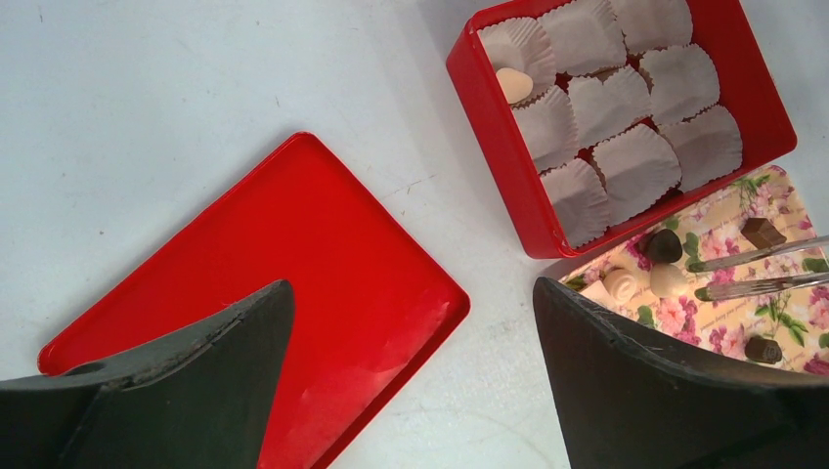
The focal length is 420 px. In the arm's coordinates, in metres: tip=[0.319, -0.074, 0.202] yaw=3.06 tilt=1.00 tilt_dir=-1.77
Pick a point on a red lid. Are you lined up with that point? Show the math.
Red lid: at (297, 227)
Going straight down, the gripper lands at: (370, 282)
Offset right in the image ≈ -0.058 m
Offset up in the image ≈ 0.043 m
Image right, in the arm's axes = (cos(yaw), sin(yaw)) = (cos(3.06), sin(3.06)) = (-0.997, 0.082)
Image up, in the arm's axes = (-sin(yaw), cos(yaw)) = (-0.082, -0.997)
Move = offset right × image right + offset up × image up = -0.058 × (-0.997, 0.082) + 0.043 × (-0.082, -0.997) = (0.054, -0.048) m
Goal = tip + move = (0.319, -0.074) + (0.054, -0.048) = (0.373, -0.122) m
Distance to move = √(0.054² + (-0.048)²) = 0.072 m
Lined up (within 0.02 m)? 0.072 ≥ 0.02, so no
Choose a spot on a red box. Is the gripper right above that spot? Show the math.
Red box: at (750, 98)
Going straight down, the gripper lands at: (370, 282)
Offset right in the image ≈ 0.344 m
Offset up in the image ≈ 0.167 m
Image right, in the arm's axes = (cos(yaw), sin(yaw)) = (cos(3.06), sin(3.06)) = (-0.997, 0.082)
Image up, in the arm's axes = (-sin(yaw), cos(yaw)) = (-0.082, -0.997)
Move = offset right × image right + offset up × image up = 0.344 × (-0.997, 0.082) + 0.167 × (-0.082, -0.997) = (-0.357, -0.138) m
Goal = tip + move = (0.319, -0.074) + (-0.357, -0.138) = (-0.038, -0.212) m
Distance to move = √((-0.357)² + (-0.138)²) = 0.383 m
Lined up (within 0.02 m)? 0.383 ≥ 0.02, so no
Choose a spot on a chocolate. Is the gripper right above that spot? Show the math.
Chocolate: at (761, 234)
Going straight down, the gripper lands at: (370, 282)
Offset right in the image ≈ 0.375 m
Offset up in the image ≈ 0.044 m
Image right, in the arm's axes = (cos(yaw), sin(yaw)) = (cos(3.06), sin(3.06)) = (-0.997, 0.082)
Image up, in the arm's axes = (-sin(yaw), cos(yaw)) = (-0.082, -0.997)
Move = offset right × image right + offset up × image up = 0.375 × (-0.997, 0.082) + 0.044 × (-0.082, -0.997) = (-0.377, -0.013) m
Goal = tip + move = (0.319, -0.074) + (-0.377, -0.013) = (-0.058, -0.087) m
Distance to move = √((-0.377)² + (-0.013)²) = 0.377 m
Lined up (within 0.02 m)? 0.377 ≥ 0.02, so no
